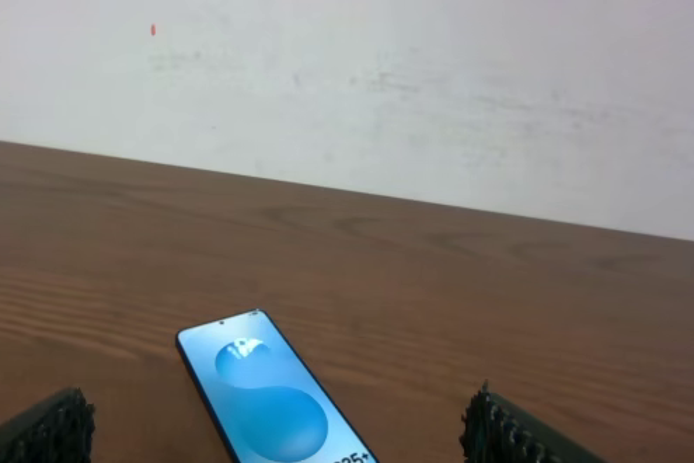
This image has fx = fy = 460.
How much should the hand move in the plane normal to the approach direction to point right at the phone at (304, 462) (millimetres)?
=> Go 13 mm to the right and 146 mm down.
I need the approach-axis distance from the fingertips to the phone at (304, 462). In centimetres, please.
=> The phone at (304, 462): 10.7 cm.
